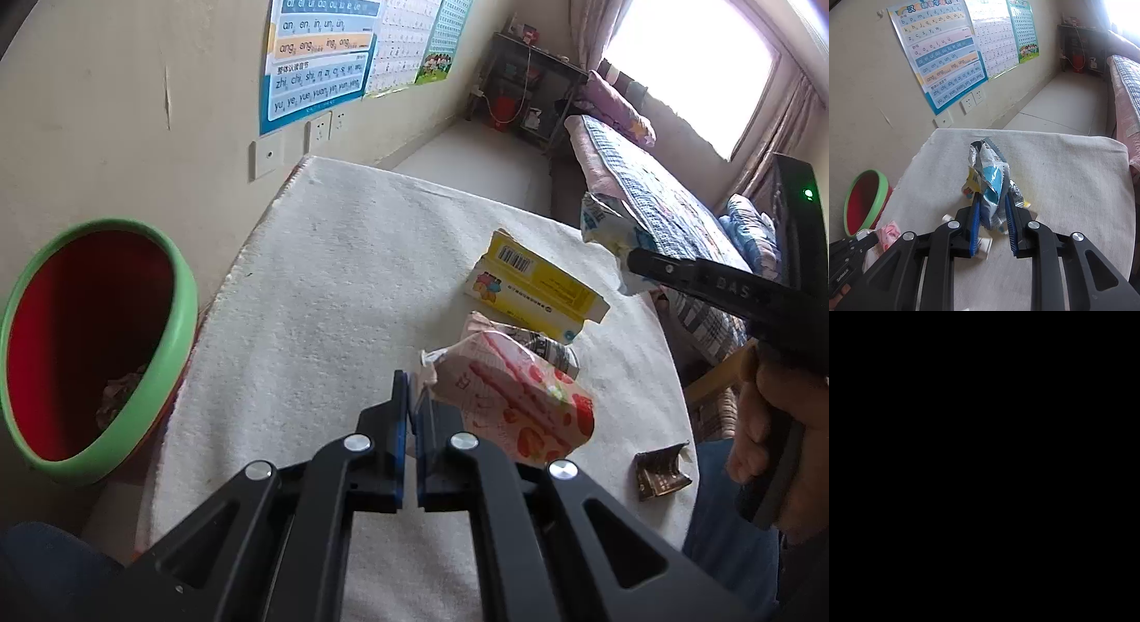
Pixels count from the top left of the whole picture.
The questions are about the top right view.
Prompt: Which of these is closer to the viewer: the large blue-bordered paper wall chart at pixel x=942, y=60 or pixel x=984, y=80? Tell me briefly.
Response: That would be the large blue-bordered paper wall chart at pixel x=942, y=60.

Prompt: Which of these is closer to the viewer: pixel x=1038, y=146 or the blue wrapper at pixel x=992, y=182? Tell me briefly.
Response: That would be the blue wrapper at pixel x=992, y=182.

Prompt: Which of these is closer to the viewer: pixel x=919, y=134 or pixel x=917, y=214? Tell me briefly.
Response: That would be pixel x=917, y=214.

